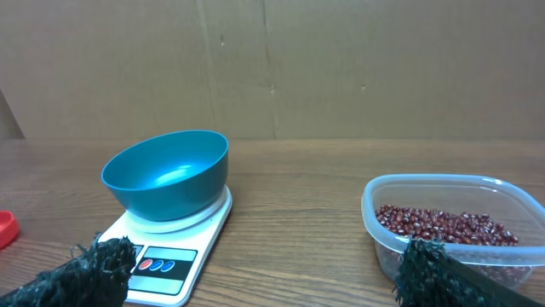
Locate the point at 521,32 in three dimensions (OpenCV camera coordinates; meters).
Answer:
(0.423, -0.201, 0.462)

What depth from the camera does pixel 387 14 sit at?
49.8cm

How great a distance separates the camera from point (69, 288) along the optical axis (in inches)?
2.59

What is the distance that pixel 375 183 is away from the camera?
31.6cm

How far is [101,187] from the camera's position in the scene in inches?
20.80

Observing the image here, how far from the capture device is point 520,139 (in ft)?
1.722

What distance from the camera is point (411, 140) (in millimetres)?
571

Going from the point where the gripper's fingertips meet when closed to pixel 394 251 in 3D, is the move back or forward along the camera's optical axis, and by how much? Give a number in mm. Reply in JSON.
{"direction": "forward", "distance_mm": 151}

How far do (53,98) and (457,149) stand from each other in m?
1.006

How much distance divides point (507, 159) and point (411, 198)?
27.8 centimetres

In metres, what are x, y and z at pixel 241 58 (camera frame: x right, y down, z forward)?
(-0.063, -0.202, 0.597)

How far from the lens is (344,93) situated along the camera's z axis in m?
0.574

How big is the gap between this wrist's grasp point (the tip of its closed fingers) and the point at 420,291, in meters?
0.049

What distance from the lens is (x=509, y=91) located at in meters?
0.501

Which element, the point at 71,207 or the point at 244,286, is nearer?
the point at 244,286

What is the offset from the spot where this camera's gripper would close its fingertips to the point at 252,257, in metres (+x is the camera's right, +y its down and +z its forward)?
(-0.021, 0.092, 0.238)

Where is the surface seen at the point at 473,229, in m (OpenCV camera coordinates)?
(0.209, 0.080, 0.282)

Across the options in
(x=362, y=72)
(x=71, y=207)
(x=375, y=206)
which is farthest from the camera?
(x=362, y=72)

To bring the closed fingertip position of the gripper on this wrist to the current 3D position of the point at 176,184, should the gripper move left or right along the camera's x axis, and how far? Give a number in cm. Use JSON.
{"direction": "left", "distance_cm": 10.4}

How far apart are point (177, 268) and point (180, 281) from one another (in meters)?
0.019

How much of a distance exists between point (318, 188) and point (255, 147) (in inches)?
8.39

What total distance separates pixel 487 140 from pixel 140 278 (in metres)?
0.635

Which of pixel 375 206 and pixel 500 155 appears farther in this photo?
pixel 500 155

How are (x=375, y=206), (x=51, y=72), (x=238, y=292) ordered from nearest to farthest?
(x=238, y=292)
(x=375, y=206)
(x=51, y=72)

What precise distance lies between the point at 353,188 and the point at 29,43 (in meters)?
0.874

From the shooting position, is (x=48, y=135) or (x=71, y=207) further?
(x=48, y=135)

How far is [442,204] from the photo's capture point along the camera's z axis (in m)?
0.319
